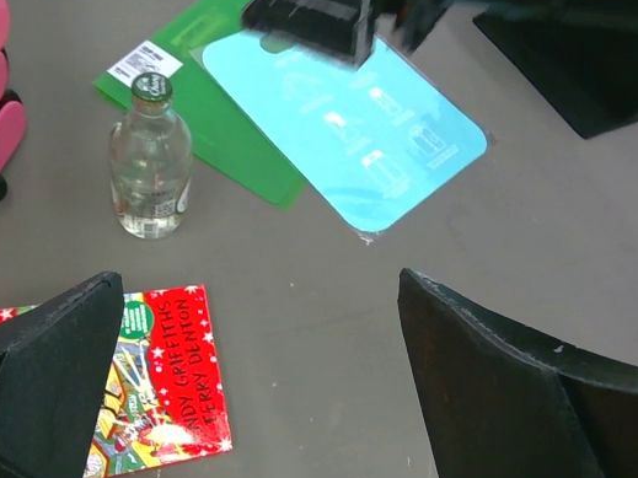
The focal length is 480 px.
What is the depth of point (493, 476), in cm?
8.6
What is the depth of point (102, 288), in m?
0.131
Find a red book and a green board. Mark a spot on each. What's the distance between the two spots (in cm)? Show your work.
Red book: at (151, 377), depth ~ 36.2 cm
Green board: at (225, 121), depth ~ 53.0 cm
Gap across the image ~ 23.3 cm
Depth gap = 53.0 - 36.2 = 16.8 cm
Distance = sqrt(gap across the image**2 + depth gap**2) = sqrt(23.3**2 + 16.8**2) = 28.7 cm
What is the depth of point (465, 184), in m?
0.552
